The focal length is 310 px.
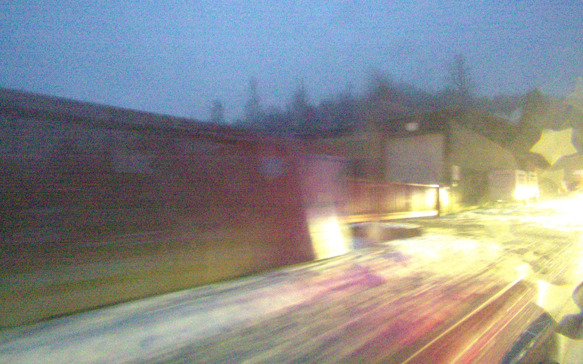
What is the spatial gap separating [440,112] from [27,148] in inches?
738

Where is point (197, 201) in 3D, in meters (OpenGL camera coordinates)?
(-1.16, -0.23, -3.78)

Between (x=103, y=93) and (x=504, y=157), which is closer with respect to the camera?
(x=103, y=93)

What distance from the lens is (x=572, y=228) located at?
32.9ft

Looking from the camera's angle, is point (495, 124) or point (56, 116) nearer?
point (56, 116)

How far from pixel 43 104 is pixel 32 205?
0.90 m

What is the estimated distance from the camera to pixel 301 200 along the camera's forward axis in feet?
16.1

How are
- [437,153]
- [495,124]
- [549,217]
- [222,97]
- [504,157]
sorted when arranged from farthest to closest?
1. [504,157]
2. [495,124]
3. [437,153]
4. [549,217]
5. [222,97]

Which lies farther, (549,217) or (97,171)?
(549,217)

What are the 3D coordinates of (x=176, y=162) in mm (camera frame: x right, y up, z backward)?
(-1359, 220, -3602)

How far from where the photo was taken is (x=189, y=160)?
3.75 m

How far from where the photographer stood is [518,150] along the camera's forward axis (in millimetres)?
29586

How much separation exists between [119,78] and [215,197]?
65.7 inches

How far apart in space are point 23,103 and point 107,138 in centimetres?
71

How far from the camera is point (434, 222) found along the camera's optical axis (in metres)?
13.0

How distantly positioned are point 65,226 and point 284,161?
2842mm

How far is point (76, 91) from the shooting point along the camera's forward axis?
2961 millimetres

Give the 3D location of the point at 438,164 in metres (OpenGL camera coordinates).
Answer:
(8.56, 0.97, -18.05)

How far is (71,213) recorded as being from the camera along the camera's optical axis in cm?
292

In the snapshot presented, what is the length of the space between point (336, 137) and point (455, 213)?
959 cm

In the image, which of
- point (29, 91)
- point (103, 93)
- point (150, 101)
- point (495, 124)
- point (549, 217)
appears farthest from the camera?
point (495, 124)

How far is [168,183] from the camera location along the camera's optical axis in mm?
3551

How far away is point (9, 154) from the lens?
2.65 metres
